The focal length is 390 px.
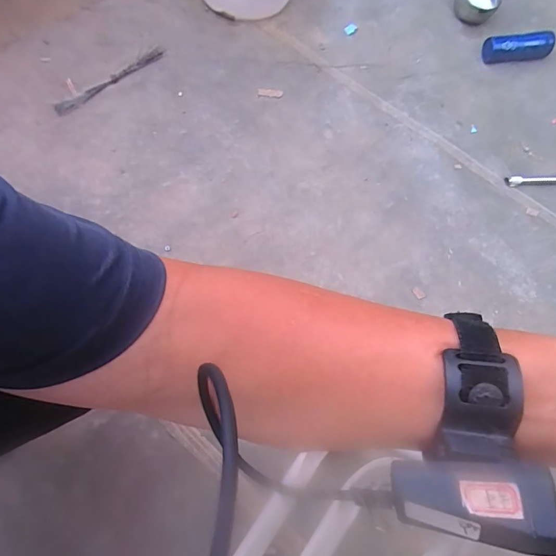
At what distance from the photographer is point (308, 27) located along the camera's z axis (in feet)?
3.615

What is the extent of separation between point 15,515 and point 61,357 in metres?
0.579

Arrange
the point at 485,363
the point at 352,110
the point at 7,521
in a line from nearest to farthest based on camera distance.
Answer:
1. the point at 485,363
2. the point at 7,521
3. the point at 352,110

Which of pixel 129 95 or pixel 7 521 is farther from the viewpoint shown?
pixel 129 95

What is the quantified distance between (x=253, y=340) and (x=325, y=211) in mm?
656

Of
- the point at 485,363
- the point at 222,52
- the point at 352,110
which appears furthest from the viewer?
the point at 222,52

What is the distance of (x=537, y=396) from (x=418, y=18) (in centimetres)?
121.6

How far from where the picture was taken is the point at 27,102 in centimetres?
96.8

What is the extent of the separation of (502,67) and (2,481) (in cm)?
137.9

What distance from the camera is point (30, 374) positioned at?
0.595 feet

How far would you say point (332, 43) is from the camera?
1.051 meters

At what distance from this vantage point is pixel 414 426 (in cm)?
19.6

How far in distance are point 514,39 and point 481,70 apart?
108 millimetres

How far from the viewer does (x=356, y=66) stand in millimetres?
1025

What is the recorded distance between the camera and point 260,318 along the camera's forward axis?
0.204m

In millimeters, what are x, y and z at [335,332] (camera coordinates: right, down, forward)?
(30, 29, 205)

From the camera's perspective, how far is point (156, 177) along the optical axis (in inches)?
33.96

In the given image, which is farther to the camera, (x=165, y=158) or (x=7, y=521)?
(x=165, y=158)

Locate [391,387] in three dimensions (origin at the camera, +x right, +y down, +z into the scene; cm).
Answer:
(5.8, 5.6, 19.6)

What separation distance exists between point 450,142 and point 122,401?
94.1cm

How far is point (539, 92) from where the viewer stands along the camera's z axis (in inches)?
38.75

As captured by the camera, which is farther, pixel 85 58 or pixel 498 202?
pixel 85 58

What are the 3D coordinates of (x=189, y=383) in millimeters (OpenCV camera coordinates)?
(-47, 57, 208)
